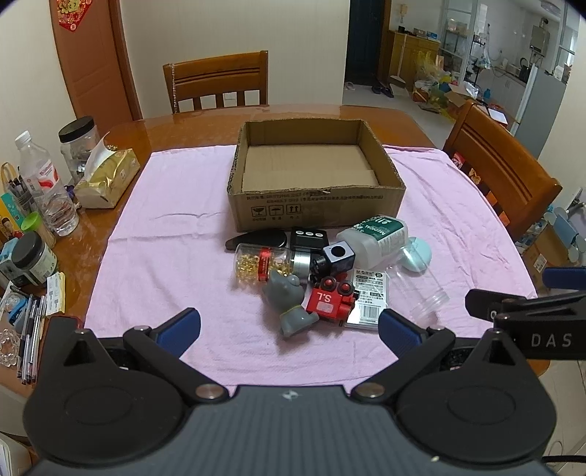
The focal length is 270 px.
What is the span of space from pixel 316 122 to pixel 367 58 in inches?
147.98

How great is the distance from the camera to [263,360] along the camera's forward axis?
285 millimetres

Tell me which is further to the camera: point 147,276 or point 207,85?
point 207,85

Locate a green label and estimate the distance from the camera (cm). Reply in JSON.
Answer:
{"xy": [377, 235], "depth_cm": 33.0}

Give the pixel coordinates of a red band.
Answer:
(262, 261)

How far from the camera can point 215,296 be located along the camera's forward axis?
1.102 ft

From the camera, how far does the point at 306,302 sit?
0.335 metres

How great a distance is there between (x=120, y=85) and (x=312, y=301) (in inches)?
91.57

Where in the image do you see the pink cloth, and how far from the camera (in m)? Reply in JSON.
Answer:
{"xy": [172, 256], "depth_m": 0.375}

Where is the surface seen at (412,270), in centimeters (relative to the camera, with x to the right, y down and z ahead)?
(17.2, 3.3, 35.5)

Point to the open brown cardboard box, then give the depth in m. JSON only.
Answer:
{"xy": [315, 208], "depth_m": 0.376}

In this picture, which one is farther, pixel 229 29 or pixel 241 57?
pixel 229 29

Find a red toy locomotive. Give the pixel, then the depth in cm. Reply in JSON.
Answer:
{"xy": [332, 302], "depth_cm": 29.9}

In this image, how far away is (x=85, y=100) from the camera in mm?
1189

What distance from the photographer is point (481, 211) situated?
44.5 cm

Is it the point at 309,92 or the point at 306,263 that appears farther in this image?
the point at 309,92

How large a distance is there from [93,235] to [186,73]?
0.725m

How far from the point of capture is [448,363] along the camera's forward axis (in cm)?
8.1

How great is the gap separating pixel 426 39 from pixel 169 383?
4259 mm

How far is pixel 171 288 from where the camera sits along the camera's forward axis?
34.0 cm

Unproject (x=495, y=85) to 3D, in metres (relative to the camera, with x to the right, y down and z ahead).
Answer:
(3.383, -2.655, 2.913)

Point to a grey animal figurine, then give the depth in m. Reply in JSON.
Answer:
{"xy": [289, 304], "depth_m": 0.288}

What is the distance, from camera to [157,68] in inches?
66.32
